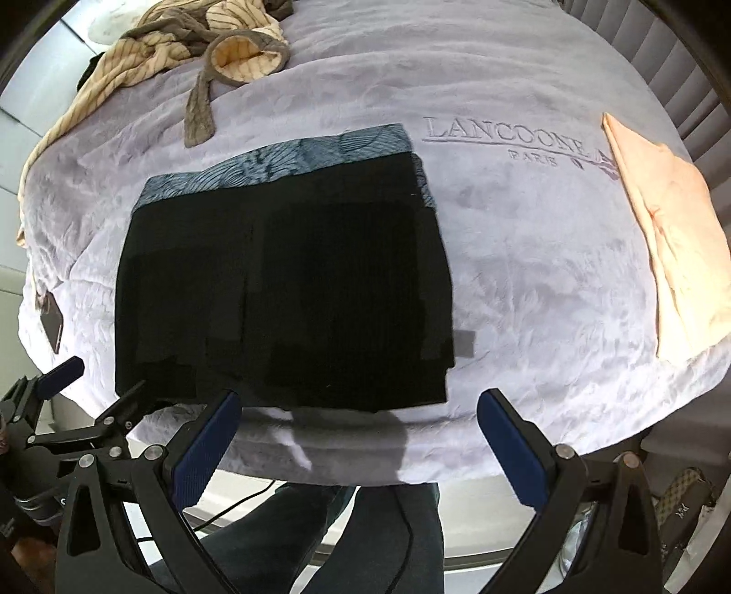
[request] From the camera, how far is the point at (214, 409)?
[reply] The point at (214, 409) has a depth from the camera of 0.092 metres.
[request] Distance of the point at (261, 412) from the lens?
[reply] The z-distance from the camera to the point at (261, 412) is 0.212 metres.
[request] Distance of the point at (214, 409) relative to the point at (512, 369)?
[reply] The straight-line distance between the point at (512, 369) and the point at (214, 409) is 0.193 metres.
